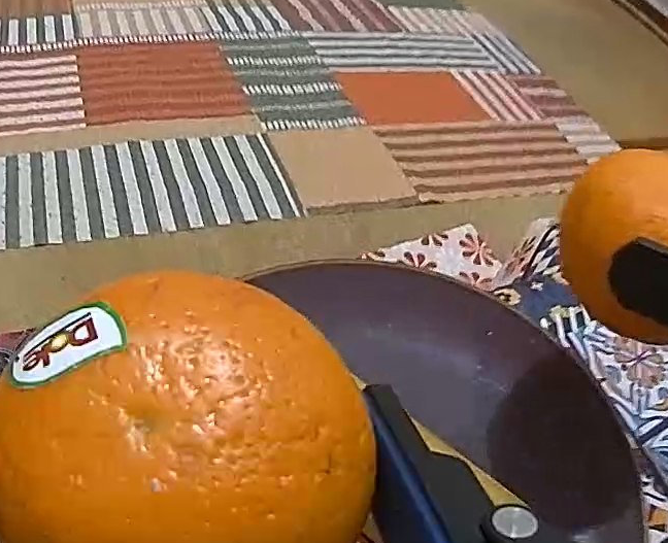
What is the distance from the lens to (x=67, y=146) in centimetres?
57.2

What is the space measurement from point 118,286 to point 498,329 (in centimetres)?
18.1

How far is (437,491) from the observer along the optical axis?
0.091m

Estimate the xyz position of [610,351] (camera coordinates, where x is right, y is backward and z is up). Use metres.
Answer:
(0.136, -0.286, -0.039)

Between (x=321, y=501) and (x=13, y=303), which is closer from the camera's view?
(x=321, y=501)

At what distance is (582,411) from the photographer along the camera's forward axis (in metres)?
0.230

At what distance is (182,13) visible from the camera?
803 mm

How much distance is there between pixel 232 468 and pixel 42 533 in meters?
0.029

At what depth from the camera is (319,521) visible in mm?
88

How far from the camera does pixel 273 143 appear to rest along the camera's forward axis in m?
0.641

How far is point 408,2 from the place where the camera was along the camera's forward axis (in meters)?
0.983

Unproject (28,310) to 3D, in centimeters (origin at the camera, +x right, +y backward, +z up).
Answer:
(-22.9, -43.9, -3.2)

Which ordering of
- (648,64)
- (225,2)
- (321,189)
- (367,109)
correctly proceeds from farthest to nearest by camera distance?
(648,64) → (225,2) → (367,109) → (321,189)

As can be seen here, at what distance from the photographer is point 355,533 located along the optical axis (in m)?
0.097

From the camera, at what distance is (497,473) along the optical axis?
218mm

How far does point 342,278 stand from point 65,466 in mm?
176

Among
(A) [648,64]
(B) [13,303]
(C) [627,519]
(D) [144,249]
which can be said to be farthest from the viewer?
(A) [648,64]

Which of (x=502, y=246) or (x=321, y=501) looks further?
(x=502, y=246)

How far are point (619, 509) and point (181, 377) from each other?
0.614 ft

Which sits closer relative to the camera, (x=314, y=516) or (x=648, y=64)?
(x=314, y=516)

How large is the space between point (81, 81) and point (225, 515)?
675 mm

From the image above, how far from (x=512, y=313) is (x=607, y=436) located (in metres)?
0.064

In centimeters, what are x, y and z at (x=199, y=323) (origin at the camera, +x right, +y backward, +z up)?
(-2.0, -9.5, -0.8)
